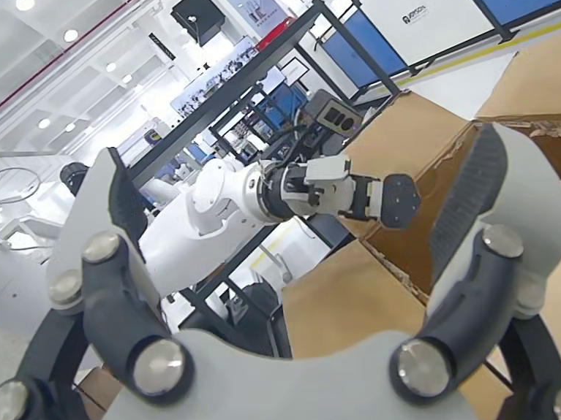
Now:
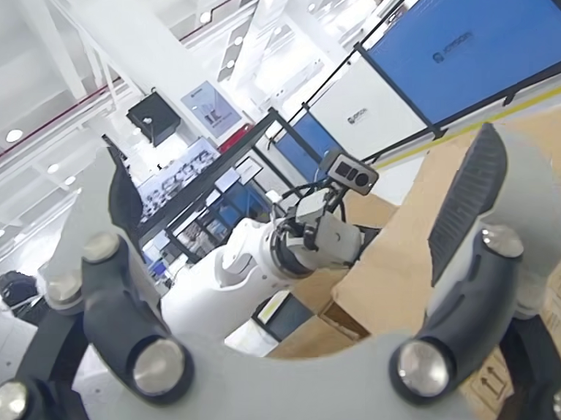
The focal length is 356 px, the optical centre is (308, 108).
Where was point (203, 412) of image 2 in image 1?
on the gripper
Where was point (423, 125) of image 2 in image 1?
[490, 25]
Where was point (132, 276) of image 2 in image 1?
on the gripper
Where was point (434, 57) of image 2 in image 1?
out of view
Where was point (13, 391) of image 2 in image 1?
on the gripper
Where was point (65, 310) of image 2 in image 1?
on the gripper
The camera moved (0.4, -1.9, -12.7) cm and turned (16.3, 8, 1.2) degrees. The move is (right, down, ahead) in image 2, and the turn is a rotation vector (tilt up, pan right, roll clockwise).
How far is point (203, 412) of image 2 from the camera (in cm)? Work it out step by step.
Same point in image 1: it moves with the camera, so can't triangulate
Depth ≈ 5.3 cm
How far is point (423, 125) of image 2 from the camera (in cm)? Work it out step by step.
Same point in image 1: (490, 25)
Lens distortion: small
Without the rotation = (490, 25) rotated by (-16.3, -8, -1.2) degrees = (427, 127)
Shift in x = 427 − 423 = 4 px, too small to triangulate
Depth ≈ 318.8 cm
